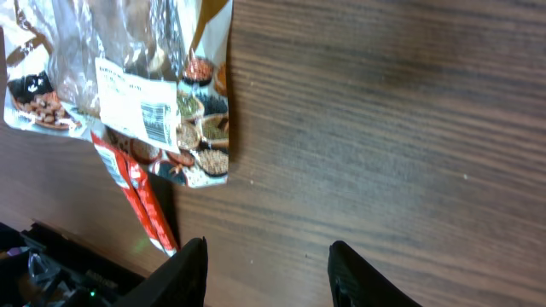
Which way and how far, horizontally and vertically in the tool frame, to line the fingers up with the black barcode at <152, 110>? left 5.7cm / up 3.4cm
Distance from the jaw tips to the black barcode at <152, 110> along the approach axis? ~5.7cm
